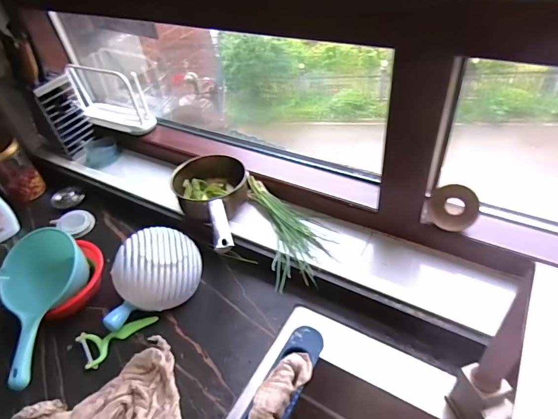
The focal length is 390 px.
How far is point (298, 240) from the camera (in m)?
0.744
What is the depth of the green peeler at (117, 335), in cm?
69.1
